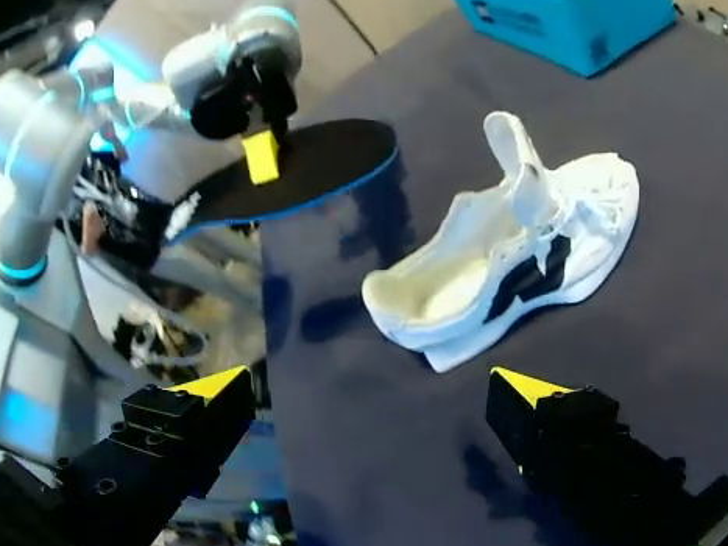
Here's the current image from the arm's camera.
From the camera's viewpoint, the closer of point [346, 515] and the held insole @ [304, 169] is the held insole @ [304, 169].
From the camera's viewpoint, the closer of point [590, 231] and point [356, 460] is point [590, 231].
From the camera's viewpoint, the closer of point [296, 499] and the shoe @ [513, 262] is the shoe @ [513, 262].
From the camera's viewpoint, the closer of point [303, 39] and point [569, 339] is point [569, 339].
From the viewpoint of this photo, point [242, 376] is 98 millimetres away.
